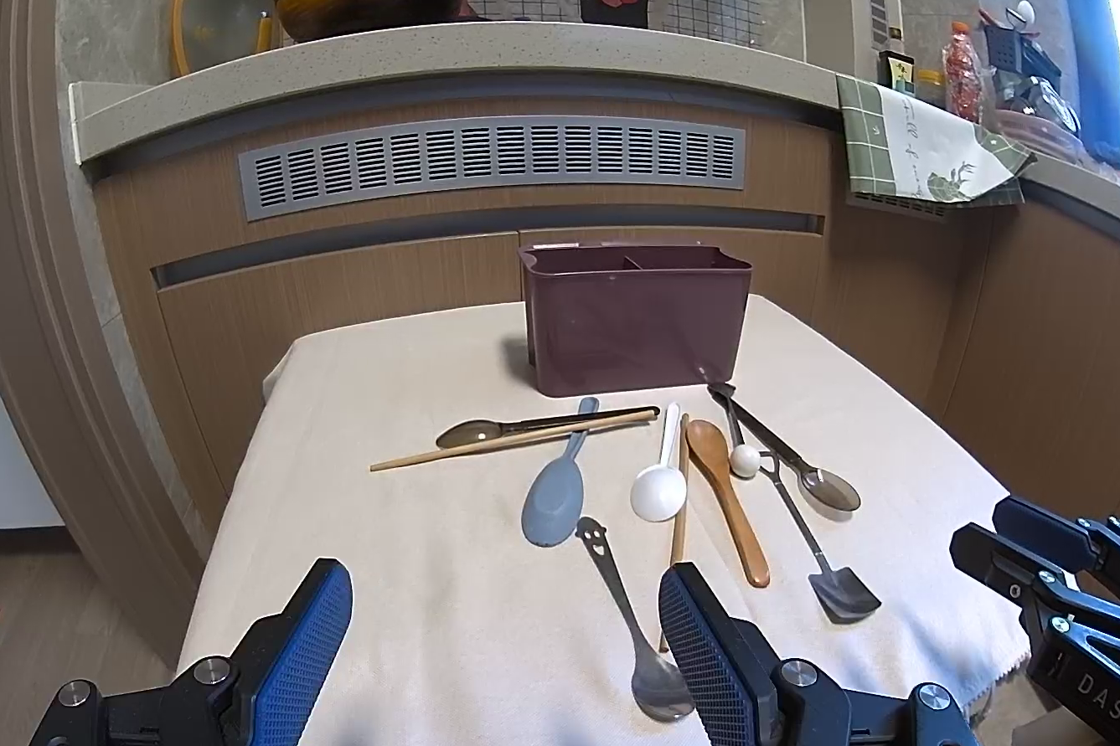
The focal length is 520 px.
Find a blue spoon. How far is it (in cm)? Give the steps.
Location: (549, 514)
Edges: (534, 479), (582, 495)
Apparent size = √((582 − 534)² + (495 − 479)²) = 51 px
Physical size ≈ 3.0 cm
Distance = focal length × physical size / apparent size = 520 × 3.0 / 51 = 30.6 cm
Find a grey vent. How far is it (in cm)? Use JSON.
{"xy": [438, 155], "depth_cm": 49.1}
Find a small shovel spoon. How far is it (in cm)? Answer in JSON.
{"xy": [843, 594], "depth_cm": 22.7}
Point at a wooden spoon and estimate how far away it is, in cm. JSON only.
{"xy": [708, 442], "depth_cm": 33.8}
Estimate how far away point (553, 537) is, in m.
0.28
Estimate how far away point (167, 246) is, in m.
0.48
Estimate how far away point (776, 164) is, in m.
0.54
